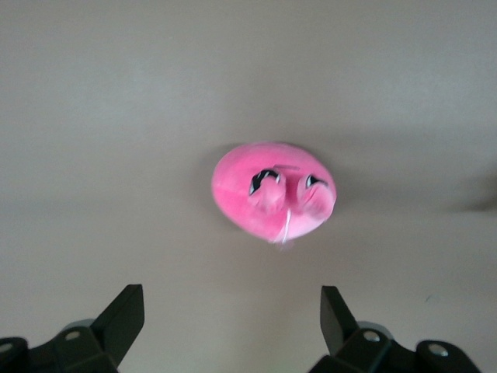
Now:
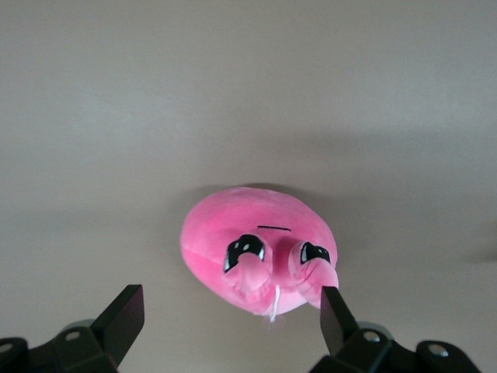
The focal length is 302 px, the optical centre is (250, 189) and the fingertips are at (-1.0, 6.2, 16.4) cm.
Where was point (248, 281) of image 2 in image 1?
[269, 195]
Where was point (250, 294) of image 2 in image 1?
[269, 207]
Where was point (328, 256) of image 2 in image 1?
[327, 185]
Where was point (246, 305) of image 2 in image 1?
[264, 229]
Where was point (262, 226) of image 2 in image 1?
[277, 165]
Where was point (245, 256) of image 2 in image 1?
[266, 179]
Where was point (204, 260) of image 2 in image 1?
[232, 194]
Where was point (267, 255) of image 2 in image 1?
[281, 181]
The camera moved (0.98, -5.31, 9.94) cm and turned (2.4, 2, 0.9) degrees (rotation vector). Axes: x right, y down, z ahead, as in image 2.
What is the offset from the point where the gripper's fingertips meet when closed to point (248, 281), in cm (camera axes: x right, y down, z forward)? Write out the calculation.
Match in image 1: (269, 195)
Lens distortion: small
Corrected for the turn = (269, 195) rotated by (-2.4, -2, -0.9) degrees = (259, 207)
Shift in y = 207 - 281 = -74 px
Pixels from centre = 207 - 189 = 18 px
Depth = (focal length · move down - pixels from centre · move ahead) / shift = (302 · (-5.31) - 18 · 9.94) / (-74) = (-1603.62 - 178.92) / (-74) = -1782.54 / (-74) = 24.1 cm
Right of the camera = (x - centre x) · depth / focal length = (248 - 250) · 24.1 / 302 = -0.2 cm
Down from the camera = (y - centre y) · depth / focal length = (281 - 189) · 24.1 / 302 = 7.3 cm
Offset = (right, down, depth) - fingertips = (-0.2, 7.3, 24.1) - (-1.0, 6.2, 16.4) = (0.8, 1.1, 7.7) cm
Would closing now pinch that exact spot? no
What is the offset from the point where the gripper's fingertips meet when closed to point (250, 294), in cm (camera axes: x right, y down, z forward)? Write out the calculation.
Match in image 1: (269, 207)
Lens distortion: small
Corrected for the turn = (269, 207) rotated by (-2.4, -2, -0.9) degrees = (259, 219)
Shift in y = 219 - 294 = -75 px
Pixels from centre = 219 - 189 = 30 px
Depth = (focal length · move down - pixels from centre · move ahead) / shift = (302 · (-5.31) - 30 · 9.94) / (-75) = (-1603.62 - 298.2) / (-75) = -1901.82 / (-75) = 25.4 cm
Right of the camera = (x - centre x) · depth / focal length = (250 - 250) · 25.4 / 302 = 0.0 cm
Down from the camera = (y - centre y) · depth / focal length = (294 - 189) · 25.4 / 302 = 8.8 cm
Offset = (right, down, depth) - fingertips = (0.0, 8.8, 25.4) - (-1.0, 6.2, 16.4) = (1.0, 2.6, 9.0) cm
Would closing now pinch that exact spot? no
